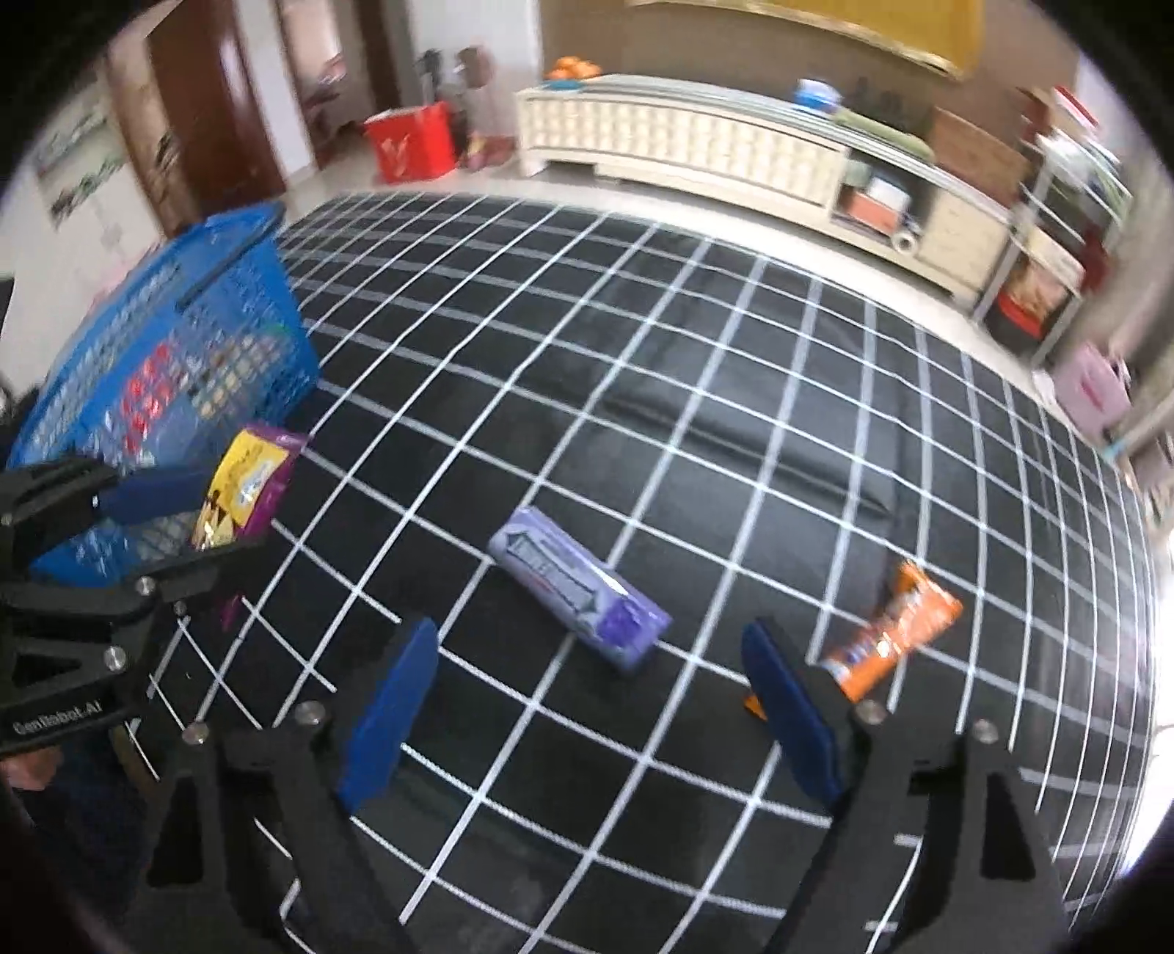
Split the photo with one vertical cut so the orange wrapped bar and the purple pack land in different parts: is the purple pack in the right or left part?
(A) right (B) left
B
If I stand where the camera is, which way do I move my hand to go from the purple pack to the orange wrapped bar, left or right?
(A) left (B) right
B
